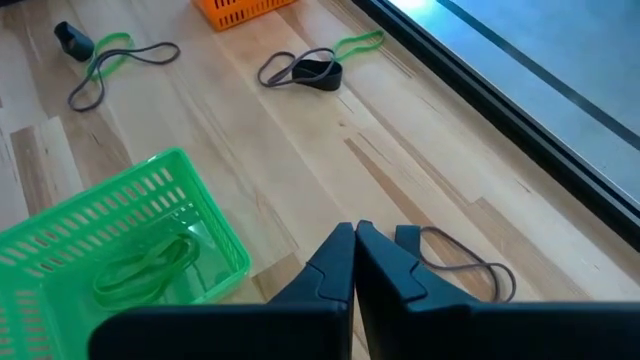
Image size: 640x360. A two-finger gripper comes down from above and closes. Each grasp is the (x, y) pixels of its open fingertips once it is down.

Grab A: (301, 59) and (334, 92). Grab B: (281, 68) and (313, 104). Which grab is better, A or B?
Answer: A

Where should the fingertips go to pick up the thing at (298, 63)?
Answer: [[274, 75], [351, 75]]

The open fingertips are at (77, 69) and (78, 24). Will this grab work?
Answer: Yes

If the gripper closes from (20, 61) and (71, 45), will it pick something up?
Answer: No

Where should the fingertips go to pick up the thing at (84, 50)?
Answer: [[54, 53], [101, 38]]

